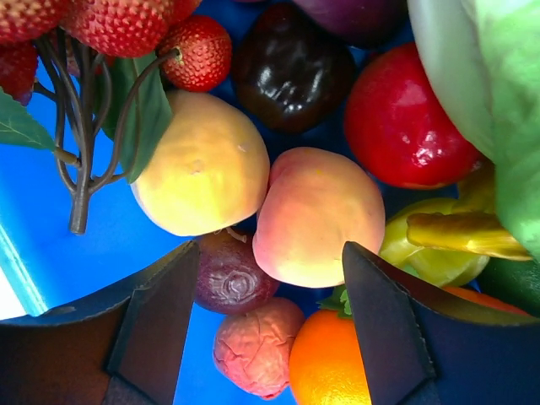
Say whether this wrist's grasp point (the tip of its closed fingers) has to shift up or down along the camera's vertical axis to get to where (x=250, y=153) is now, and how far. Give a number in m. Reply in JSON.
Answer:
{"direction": "up", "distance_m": 0.046}

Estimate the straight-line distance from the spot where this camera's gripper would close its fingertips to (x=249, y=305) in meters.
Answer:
0.076

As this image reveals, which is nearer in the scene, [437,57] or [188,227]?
[437,57]

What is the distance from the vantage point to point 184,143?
156mm

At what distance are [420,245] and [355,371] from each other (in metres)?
0.079

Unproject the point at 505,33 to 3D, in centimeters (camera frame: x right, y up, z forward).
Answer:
(6.0, 4.5, 8.4)

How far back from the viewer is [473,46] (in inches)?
3.91

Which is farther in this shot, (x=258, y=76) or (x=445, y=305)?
(x=258, y=76)

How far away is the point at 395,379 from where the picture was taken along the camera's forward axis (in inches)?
3.45

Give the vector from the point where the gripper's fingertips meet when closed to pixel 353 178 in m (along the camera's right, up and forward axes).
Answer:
(0.043, 0.034, 0.020)

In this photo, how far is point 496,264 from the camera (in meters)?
0.189

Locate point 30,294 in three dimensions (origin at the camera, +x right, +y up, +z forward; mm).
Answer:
(-97, -35, 130)

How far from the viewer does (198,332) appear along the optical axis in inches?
8.70

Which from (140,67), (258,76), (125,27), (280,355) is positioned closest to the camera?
(125,27)

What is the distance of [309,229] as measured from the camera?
0.515 feet

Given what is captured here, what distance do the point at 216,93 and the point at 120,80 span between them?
5.7cm

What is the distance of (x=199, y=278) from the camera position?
0.203m

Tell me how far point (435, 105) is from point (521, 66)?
0.213ft

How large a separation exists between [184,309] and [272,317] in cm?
10.6

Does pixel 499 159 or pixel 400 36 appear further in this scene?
pixel 400 36

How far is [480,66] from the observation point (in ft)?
0.323

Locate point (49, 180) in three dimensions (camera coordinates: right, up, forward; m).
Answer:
(-0.092, 0.010, 0.135)

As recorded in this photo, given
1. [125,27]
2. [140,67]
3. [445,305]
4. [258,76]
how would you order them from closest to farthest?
[445,305] → [125,27] → [140,67] → [258,76]

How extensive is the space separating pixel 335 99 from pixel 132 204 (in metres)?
0.122

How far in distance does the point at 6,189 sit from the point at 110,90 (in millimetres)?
54

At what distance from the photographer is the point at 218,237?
0.672ft

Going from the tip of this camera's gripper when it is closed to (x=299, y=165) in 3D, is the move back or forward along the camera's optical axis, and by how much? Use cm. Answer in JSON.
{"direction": "forward", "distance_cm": 2.2}
